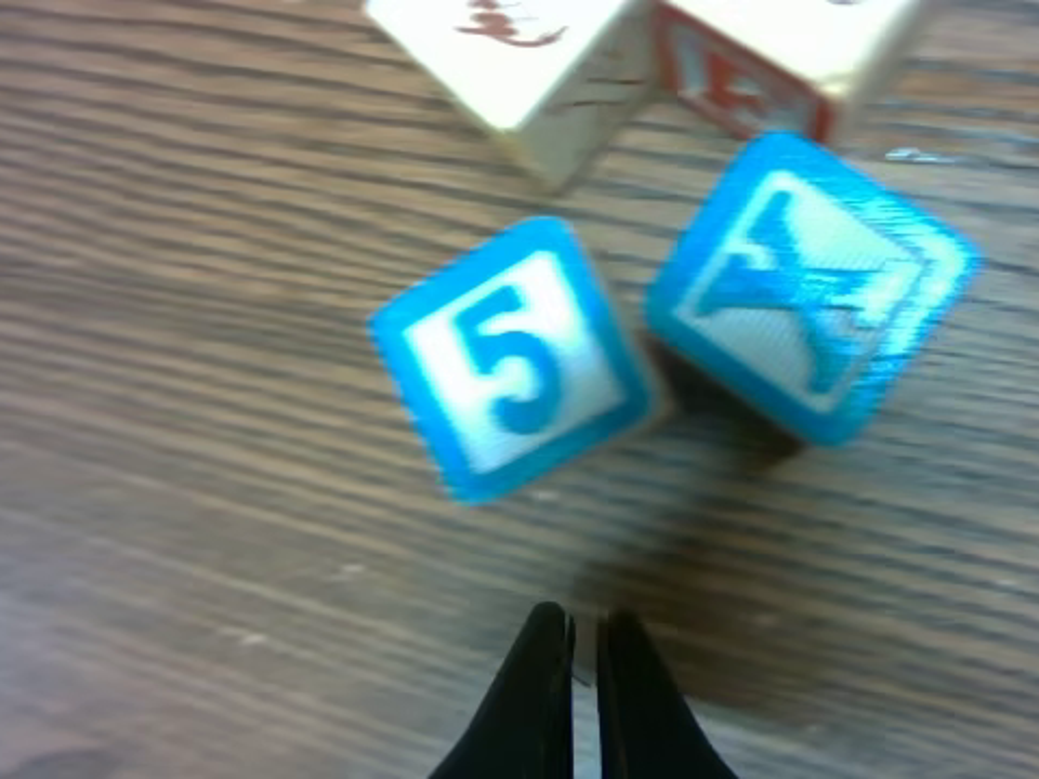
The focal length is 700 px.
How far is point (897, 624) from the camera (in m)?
0.110
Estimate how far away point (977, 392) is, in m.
0.110
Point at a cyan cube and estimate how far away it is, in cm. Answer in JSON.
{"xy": [817, 271], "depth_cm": 8.6}
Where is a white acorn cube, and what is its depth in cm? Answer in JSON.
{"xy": [544, 63], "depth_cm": 9.4}
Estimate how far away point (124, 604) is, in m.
0.137
